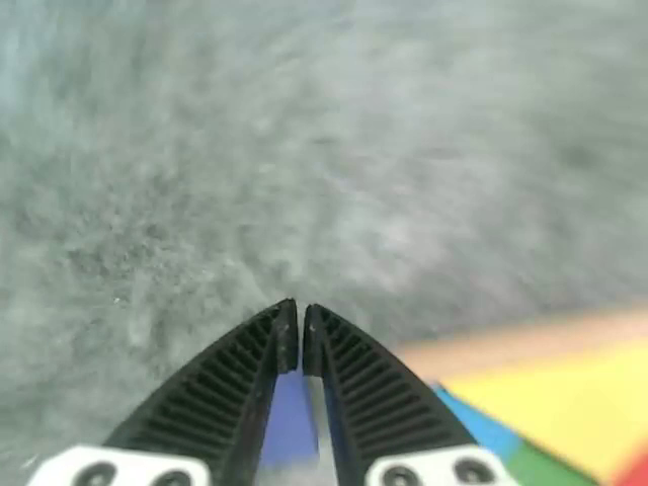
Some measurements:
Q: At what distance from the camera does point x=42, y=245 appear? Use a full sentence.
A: The camera sees point x=42, y=245 at a depth of 5.2 inches.
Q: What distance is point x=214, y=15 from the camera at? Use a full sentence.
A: Point x=214, y=15 has a depth from the camera of 4.6 inches.
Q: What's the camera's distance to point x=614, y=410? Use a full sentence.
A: In camera coordinates, point x=614, y=410 has a depth of 6.0 inches.
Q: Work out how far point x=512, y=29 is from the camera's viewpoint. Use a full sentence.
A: Seen from the camera, point x=512, y=29 lies at a depth of 4.8 inches.
